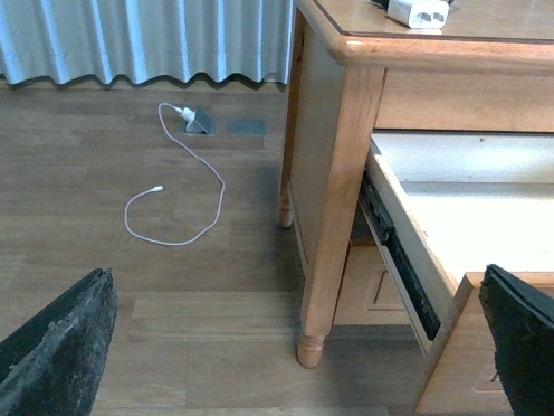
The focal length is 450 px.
(1) What depth would a depth sensor at the camera report for the point at (384, 109)?
Solution: 44.4 cm
(2) What depth would a depth sensor at the camera report for the point at (203, 142)?
Solution: 136.0 cm
(3) What depth would a depth sensor at the camera report for the point at (359, 374)?
Solution: 71.3 cm
(4) What depth would a depth sensor at the camera report for the point at (438, 77)?
Solution: 42.8 cm
(5) What depth would a depth sensor at the camera report for the point at (35, 270)?
Solution: 85.9 cm
(6) What depth would a depth sensor at the camera report for the point at (219, 2)?
Solution: 152.9 cm
